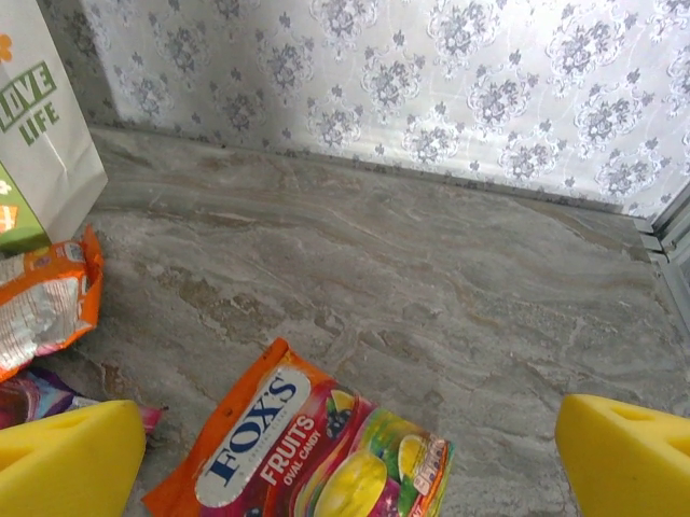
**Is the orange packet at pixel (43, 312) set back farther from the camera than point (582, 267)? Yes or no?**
No

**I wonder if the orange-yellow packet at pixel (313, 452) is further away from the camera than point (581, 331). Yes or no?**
No

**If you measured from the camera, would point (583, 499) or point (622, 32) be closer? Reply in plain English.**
Depth-wise, of point (583, 499) and point (622, 32), the nearer is point (583, 499).

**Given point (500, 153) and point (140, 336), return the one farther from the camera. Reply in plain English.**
Seen from the camera, of point (500, 153) and point (140, 336) the further one is point (500, 153).

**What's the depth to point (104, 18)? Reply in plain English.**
From the viewpoint of this photo, point (104, 18) is 0.448 m away.

